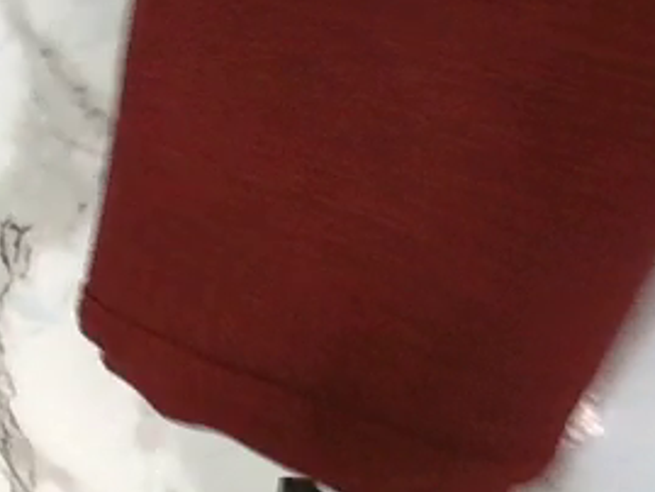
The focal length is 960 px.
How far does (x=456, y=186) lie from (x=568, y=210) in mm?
16

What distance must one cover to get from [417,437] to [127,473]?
91 millimetres

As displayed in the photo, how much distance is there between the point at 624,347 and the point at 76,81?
0.359ft

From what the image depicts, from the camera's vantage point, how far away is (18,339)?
212mm

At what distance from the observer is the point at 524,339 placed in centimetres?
15.1

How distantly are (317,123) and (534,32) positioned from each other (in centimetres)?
3.3

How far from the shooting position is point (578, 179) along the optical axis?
14.7 centimetres

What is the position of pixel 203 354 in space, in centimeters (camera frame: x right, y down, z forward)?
(-2.1, 1.8, 16.1)

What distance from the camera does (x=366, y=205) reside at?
0.153 metres

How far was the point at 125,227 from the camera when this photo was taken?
0.531ft

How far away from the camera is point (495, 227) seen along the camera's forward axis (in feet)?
0.492

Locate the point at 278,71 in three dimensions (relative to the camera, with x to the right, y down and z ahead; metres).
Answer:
(-0.008, -0.026, 0.150)

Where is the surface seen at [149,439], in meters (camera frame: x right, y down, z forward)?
(-0.040, 0.044, 0.211)

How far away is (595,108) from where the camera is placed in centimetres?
14.5

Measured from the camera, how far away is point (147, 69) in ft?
0.505

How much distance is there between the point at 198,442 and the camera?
0.678 feet

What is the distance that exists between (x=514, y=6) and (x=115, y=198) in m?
0.068
